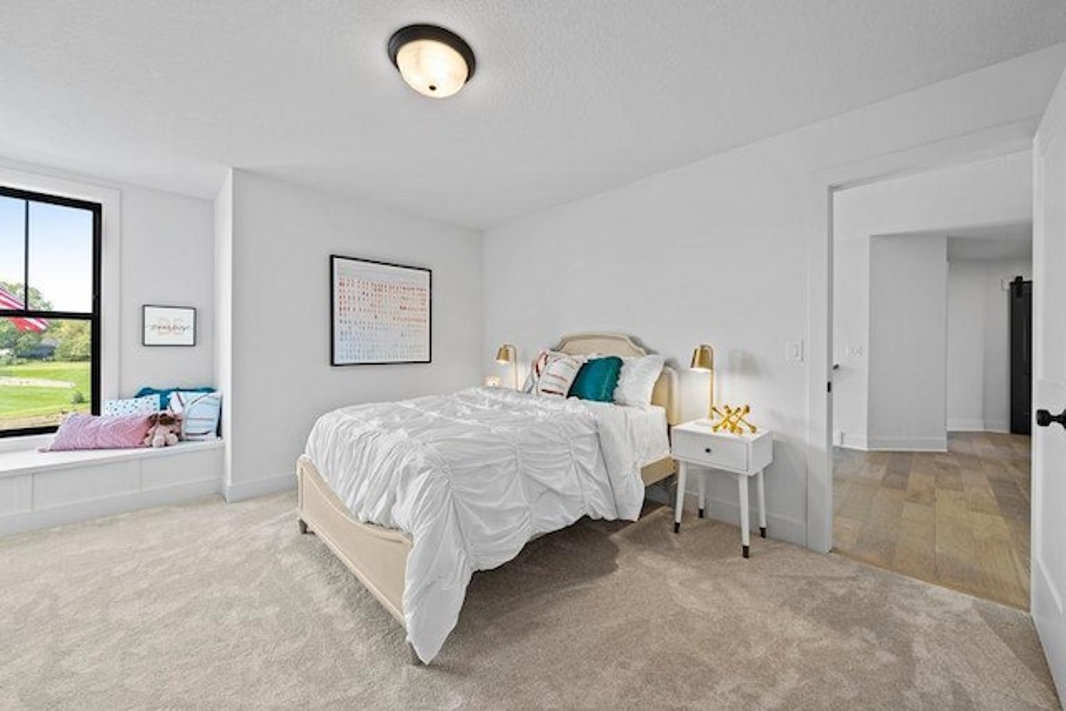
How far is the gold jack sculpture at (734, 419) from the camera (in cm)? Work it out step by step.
Edges: (711, 426), (756, 426)
Physical size ≈ 27.2 cm
Apparent size = 756 − 711 = 45 px
Focal length ≈ 450 px
Distance = focal length × physical size ÷ apparent size = 450 × 27.2 ÷ 45 = 272.0 cm
